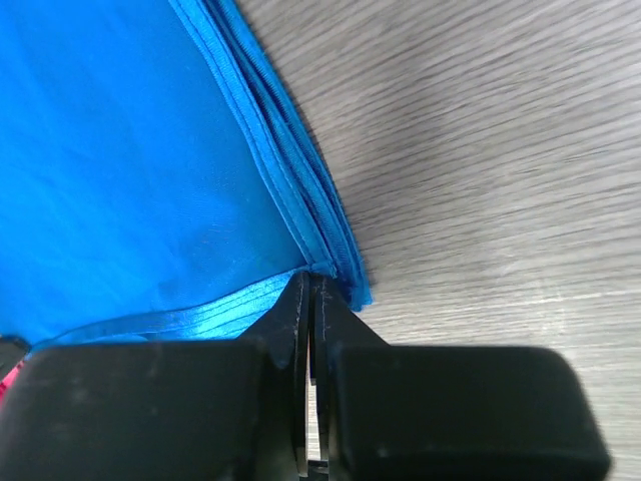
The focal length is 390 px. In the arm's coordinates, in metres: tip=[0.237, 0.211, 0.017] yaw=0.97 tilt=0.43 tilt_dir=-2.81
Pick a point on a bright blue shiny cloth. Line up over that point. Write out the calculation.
Bright blue shiny cloth: at (167, 192)
Where the gripper would land: (319, 278)
Offset right in the image ~ -0.062 m
Offset up in the image ~ 0.027 m
Image right, in the arm's axes = (cos(yaw), sin(yaw)) = (cos(0.97), sin(0.97)) = (0.565, 0.825)
Image up, in the arm's axes = (-sin(yaw), cos(yaw)) = (-0.825, 0.565)
Move = offset right * image right + offset up * image up = -0.062 * (0.565, 0.825) + 0.027 * (-0.825, 0.565) = (-0.057, -0.036) m
Target = tip + move = (0.237, 0.211) + (-0.057, -0.036) = (0.180, 0.175) m
Length of the move = sqrt((-0.057)**2 + (-0.036)**2) = 0.067 m
Lined up before moving (within 0.02 m)? 0.067 >= 0.02, so no
